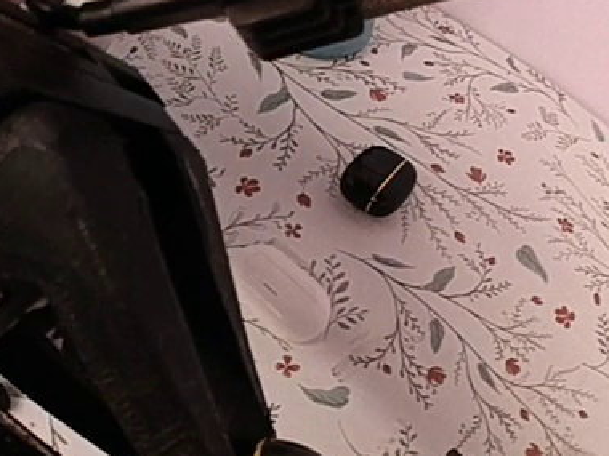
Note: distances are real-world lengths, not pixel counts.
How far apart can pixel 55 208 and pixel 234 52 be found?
42.4cm

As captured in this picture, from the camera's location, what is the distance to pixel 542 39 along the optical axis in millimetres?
484

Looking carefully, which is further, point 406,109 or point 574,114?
point 574,114

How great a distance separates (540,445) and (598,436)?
0.046 metres

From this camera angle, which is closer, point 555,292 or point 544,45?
point 555,292

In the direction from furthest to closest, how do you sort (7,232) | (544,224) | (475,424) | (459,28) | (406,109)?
(459,28)
(406,109)
(544,224)
(475,424)
(7,232)

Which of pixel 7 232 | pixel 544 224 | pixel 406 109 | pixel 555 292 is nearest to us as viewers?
pixel 7 232

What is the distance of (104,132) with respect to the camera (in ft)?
0.222

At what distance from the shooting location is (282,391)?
29.0 cm

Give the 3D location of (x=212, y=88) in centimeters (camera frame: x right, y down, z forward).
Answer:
(-7.2, -11.1, 42.1)

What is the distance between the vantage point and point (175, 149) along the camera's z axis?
9.4 centimetres

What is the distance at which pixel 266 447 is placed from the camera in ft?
0.298

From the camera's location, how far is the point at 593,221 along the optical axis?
0.399 m

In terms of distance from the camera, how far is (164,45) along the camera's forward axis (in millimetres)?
448

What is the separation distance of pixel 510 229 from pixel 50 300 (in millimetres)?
368

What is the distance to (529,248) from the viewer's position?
37.3 centimetres

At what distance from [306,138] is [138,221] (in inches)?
13.38

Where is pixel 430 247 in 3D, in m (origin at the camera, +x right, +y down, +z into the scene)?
(0.085, 0.013, 0.361)

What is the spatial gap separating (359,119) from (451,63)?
0.135 metres

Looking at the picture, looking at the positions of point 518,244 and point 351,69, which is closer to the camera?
point 518,244

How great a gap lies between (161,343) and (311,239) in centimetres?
28.7

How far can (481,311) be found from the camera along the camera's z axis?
13.29 inches

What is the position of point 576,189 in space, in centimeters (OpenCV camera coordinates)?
(22.6, -3.1, 41.6)
